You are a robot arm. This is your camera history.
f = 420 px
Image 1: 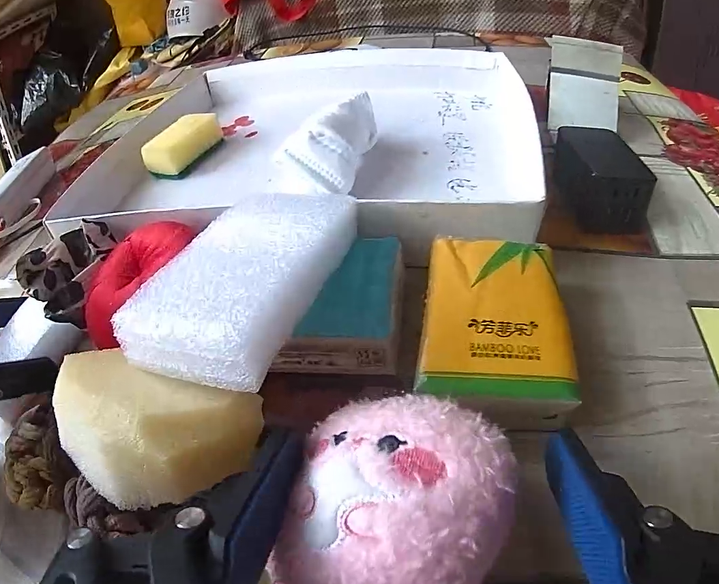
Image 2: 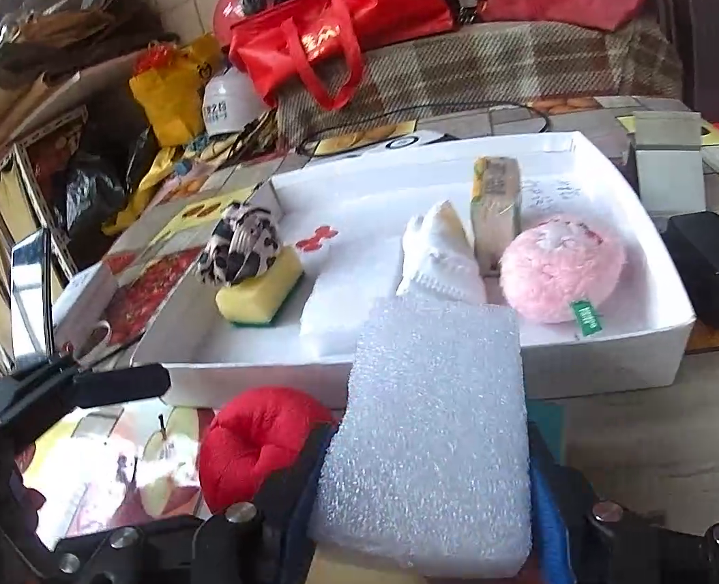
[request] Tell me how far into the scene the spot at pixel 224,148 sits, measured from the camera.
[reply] 87.6 centimetres
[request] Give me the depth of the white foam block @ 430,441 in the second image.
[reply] 10.1 centimetres
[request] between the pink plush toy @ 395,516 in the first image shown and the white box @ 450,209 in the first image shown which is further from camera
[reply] the white box
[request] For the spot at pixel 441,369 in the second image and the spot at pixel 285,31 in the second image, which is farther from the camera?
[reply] the spot at pixel 285,31 in the second image
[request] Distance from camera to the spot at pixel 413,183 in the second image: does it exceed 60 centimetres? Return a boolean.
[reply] false
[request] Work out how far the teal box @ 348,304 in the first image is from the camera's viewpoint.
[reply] 14.7 centimetres
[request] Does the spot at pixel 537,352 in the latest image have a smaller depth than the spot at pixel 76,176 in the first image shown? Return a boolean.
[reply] true
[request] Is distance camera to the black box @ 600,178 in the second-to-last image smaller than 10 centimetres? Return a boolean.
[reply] false
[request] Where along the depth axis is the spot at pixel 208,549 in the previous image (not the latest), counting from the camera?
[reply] 6.6 centimetres
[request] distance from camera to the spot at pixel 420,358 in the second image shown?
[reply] 12.3 centimetres
